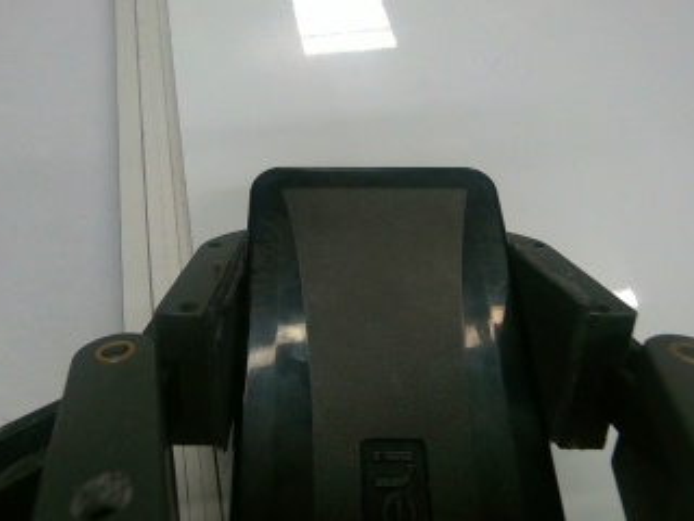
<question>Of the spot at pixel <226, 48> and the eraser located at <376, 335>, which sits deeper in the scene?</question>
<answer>spot at pixel <226, 48></answer>
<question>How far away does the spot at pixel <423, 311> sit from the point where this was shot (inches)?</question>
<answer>3.3</answer>
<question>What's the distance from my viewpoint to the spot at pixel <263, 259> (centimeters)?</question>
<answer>8.8</answer>
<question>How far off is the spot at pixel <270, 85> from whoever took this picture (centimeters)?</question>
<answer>14.3</answer>
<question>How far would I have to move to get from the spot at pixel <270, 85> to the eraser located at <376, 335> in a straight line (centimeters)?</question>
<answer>9.5</answer>
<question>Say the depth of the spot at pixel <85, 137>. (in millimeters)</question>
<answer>134</answer>
